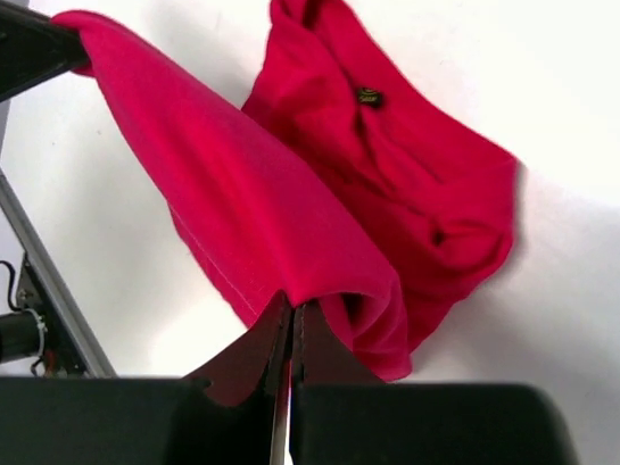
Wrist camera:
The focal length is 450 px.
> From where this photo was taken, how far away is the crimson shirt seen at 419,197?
~24.5 centimeters.
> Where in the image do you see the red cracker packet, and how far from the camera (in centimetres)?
Not in frame.
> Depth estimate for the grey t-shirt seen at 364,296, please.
Not in view.
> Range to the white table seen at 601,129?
~20.1 centimeters.
